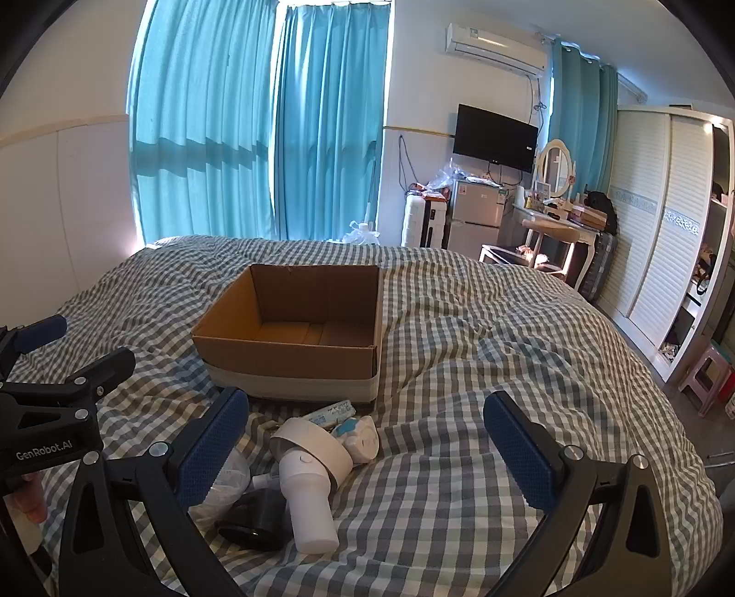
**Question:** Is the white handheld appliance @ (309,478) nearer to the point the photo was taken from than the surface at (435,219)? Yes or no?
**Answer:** Yes.

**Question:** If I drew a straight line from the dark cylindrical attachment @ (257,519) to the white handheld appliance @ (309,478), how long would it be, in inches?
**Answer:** About 2.4 inches.

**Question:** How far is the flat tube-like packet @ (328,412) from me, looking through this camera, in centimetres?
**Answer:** Around 28.7 centimetres.

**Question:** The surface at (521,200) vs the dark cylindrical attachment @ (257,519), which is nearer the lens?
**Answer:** Closer: the dark cylindrical attachment @ (257,519)

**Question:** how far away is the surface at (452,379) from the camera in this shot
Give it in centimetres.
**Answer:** It's roughly 35.0 centimetres from the lens.

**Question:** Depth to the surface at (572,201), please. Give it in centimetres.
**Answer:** Roughly 195.1 centimetres.

